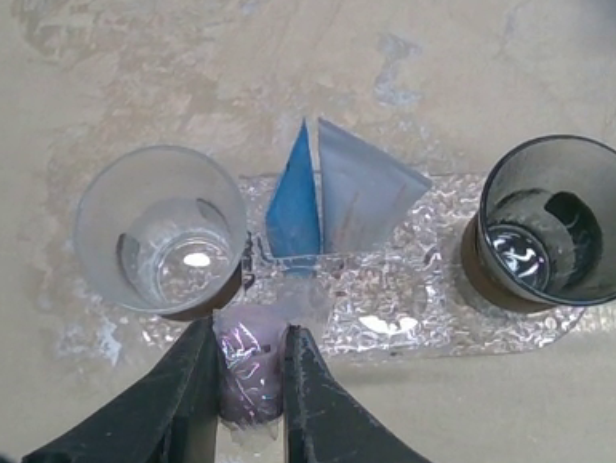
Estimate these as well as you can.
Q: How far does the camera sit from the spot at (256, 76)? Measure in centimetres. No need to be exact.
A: 44cm
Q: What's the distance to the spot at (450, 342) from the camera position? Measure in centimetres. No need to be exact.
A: 38cm
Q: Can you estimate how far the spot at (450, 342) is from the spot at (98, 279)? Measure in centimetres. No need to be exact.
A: 21cm
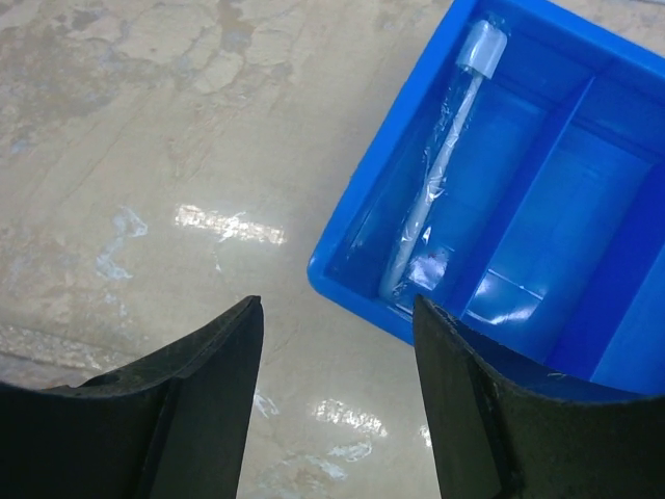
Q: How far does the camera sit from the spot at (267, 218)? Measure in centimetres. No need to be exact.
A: 31cm
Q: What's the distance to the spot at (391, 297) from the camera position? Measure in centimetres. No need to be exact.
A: 29cm
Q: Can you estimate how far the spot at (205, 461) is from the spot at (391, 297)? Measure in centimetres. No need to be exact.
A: 22cm
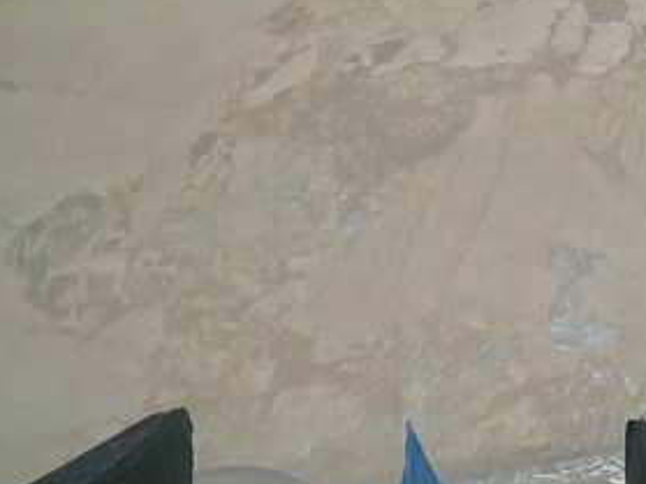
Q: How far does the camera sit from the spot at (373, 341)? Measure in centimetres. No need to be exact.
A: 42cm
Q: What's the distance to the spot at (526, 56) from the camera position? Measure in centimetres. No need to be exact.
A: 49cm
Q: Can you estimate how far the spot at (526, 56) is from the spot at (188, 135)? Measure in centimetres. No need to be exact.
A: 19cm
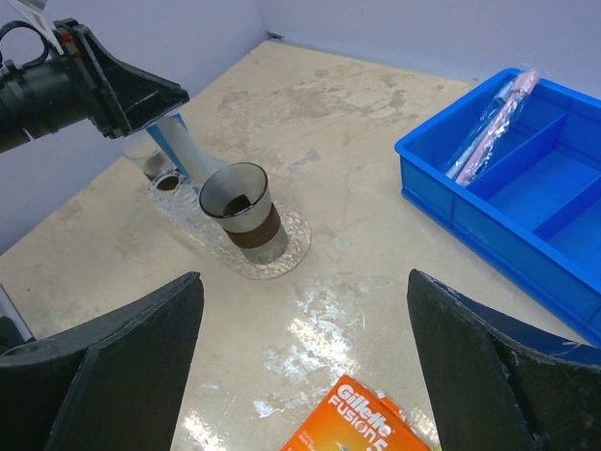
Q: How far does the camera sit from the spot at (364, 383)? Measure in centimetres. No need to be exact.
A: 38cm
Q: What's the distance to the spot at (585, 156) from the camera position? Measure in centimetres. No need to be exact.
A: 45cm
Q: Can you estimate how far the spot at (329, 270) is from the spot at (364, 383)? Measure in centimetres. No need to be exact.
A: 14cm
